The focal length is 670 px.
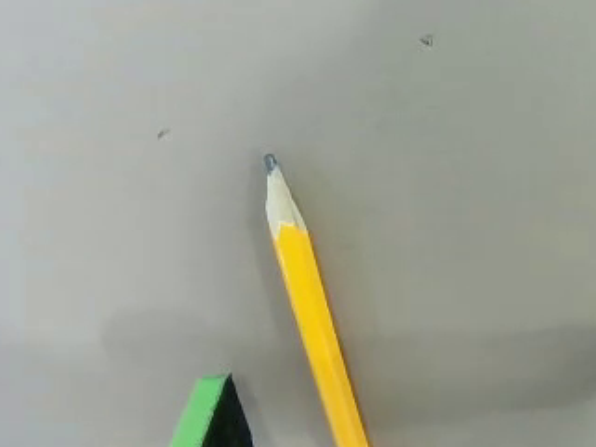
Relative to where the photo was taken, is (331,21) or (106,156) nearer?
(331,21)

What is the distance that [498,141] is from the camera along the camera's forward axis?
0.415 feet

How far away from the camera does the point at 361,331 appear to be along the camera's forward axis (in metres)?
0.150

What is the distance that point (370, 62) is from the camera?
0.125 meters

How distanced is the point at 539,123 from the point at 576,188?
1.6 cm

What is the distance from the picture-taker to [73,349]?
0.169 m

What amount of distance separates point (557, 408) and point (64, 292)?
4.87 inches

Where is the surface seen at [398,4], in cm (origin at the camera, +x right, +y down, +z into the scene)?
(1.8, -4.1, 12.0)

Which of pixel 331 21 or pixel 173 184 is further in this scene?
pixel 173 184

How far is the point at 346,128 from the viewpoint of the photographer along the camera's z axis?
0.132 metres

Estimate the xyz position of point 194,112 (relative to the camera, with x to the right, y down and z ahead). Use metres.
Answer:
(-0.022, -0.022, 0.136)

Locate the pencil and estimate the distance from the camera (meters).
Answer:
(325,362), 0.148 meters

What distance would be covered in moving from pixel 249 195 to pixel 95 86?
0.134ft

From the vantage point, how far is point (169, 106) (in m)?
0.137

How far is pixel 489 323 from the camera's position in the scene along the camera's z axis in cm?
14.3

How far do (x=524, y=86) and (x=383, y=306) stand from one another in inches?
2.23

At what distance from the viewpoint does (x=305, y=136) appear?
0.134 meters

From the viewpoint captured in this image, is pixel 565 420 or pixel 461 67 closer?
pixel 461 67
